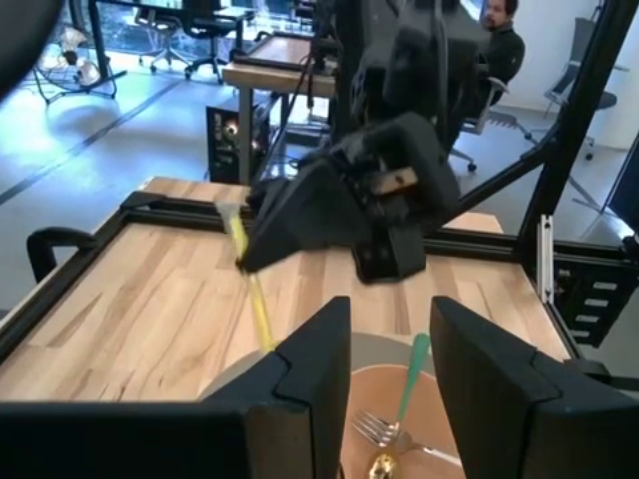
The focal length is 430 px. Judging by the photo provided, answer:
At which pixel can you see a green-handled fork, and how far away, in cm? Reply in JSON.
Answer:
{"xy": [413, 373], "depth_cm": 45.4}

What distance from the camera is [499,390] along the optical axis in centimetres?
6.6

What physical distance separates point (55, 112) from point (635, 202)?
4490 mm

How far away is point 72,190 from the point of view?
102.76 inches

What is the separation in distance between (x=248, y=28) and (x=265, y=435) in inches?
182.84

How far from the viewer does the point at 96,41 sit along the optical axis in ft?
13.588

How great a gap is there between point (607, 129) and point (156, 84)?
4342mm

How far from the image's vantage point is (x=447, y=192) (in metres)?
0.249

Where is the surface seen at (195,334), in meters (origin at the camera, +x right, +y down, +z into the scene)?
(-0.163, 0.126, 0.583)

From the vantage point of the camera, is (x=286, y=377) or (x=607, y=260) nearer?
(x=286, y=377)

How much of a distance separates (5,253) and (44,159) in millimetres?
1086

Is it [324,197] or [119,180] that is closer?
[324,197]

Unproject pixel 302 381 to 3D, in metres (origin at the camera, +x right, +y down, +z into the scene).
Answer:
(-0.002, 0.021, 0.065)

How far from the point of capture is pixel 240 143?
7.471 ft

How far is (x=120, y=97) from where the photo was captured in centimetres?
411.2

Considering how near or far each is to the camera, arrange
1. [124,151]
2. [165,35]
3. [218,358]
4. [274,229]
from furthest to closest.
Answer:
[165,35]
[124,151]
[218,358]
[274,229]

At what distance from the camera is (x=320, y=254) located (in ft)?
2.506

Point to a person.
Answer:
(501, 32)

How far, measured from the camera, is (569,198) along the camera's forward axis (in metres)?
3.238
